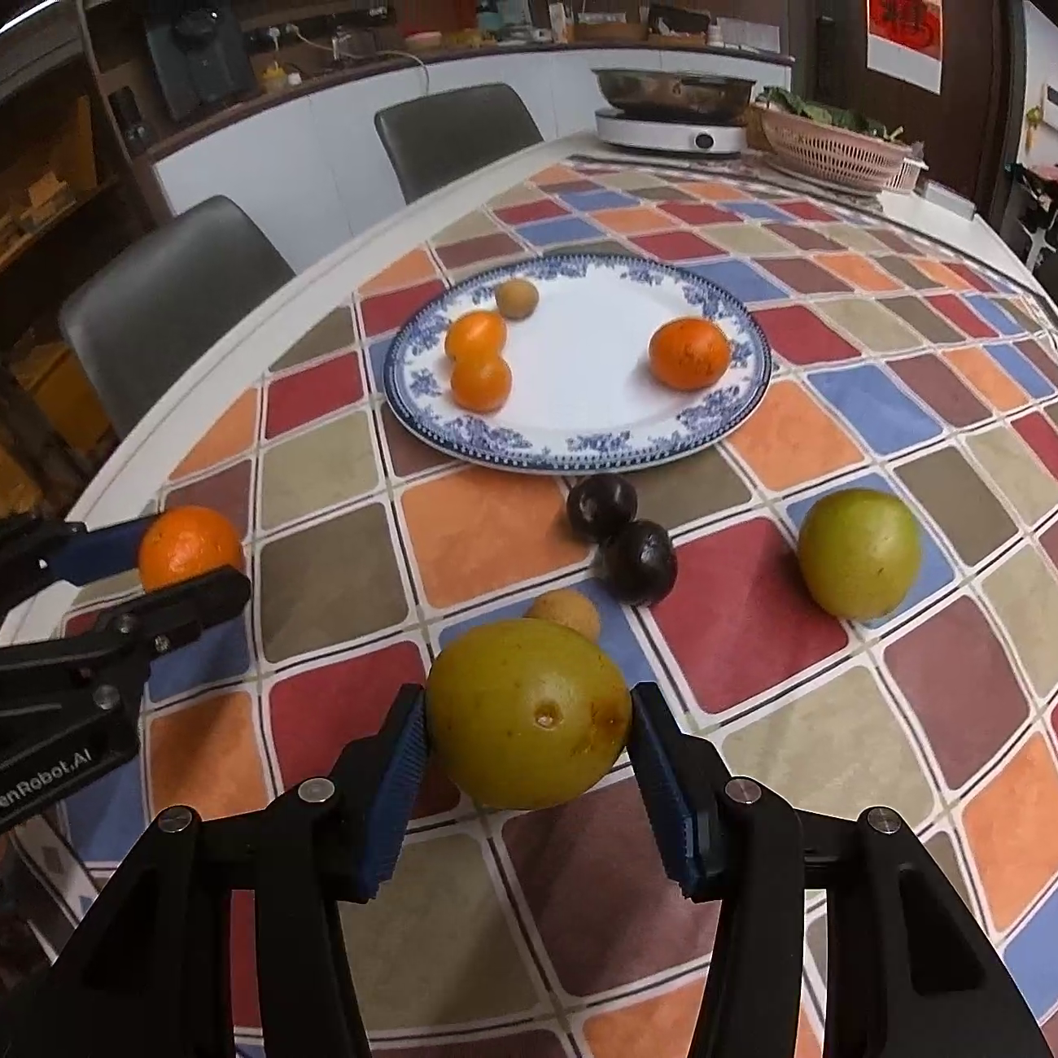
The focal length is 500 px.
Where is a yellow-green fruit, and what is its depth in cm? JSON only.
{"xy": [527, 710], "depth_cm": 10.0}
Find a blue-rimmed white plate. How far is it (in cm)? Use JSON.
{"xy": [586, 405], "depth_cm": 24.3}
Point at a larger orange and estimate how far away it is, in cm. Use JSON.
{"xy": [188, 541], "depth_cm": 13.2}
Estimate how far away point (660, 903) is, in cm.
12.7
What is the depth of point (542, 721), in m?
0.10
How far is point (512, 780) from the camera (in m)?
0.10
